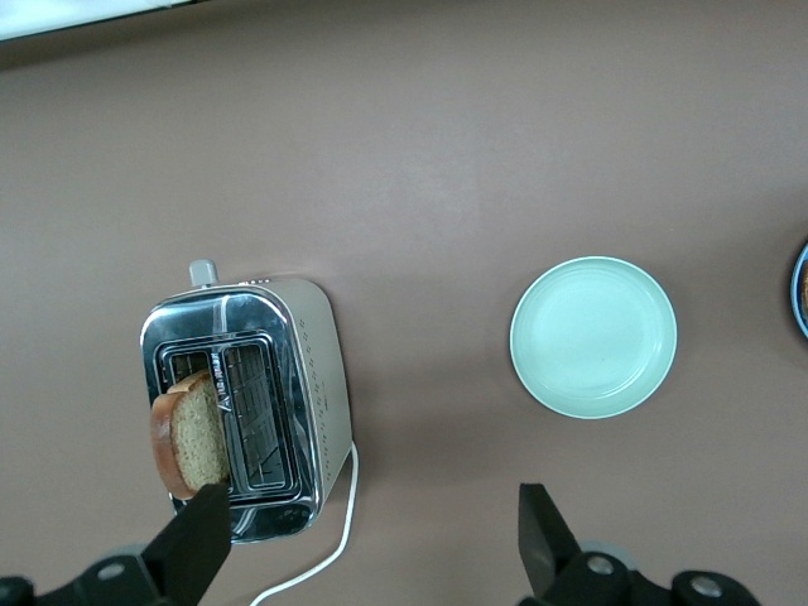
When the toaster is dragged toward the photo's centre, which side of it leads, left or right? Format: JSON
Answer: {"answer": "right"}
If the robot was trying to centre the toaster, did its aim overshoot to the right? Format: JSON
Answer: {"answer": "yes"}
